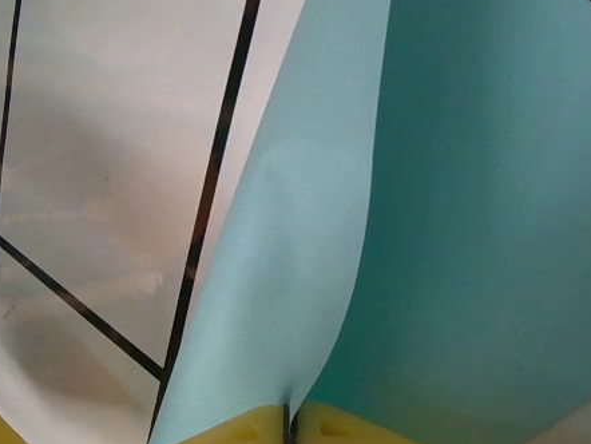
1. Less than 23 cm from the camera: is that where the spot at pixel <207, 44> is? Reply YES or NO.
YES
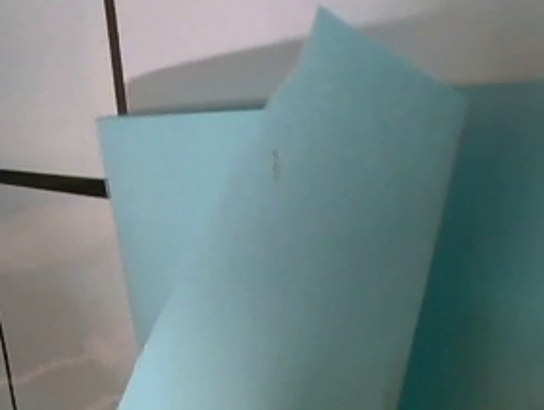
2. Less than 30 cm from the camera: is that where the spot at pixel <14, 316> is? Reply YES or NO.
YES
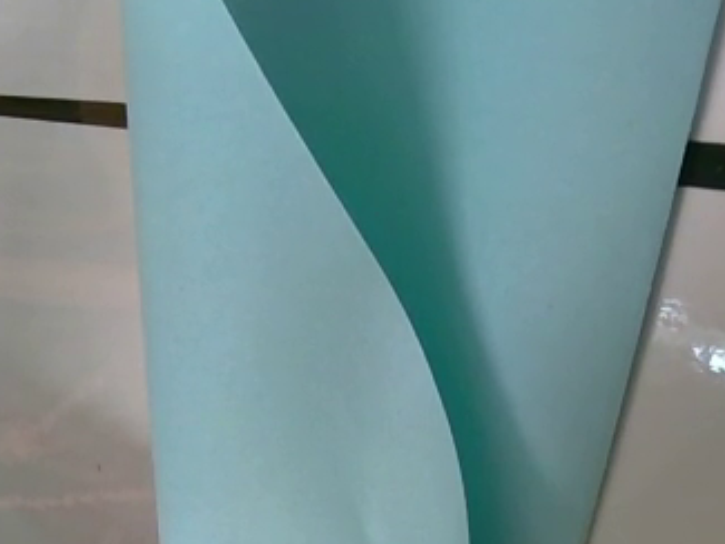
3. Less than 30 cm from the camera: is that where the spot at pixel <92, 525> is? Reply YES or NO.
YES
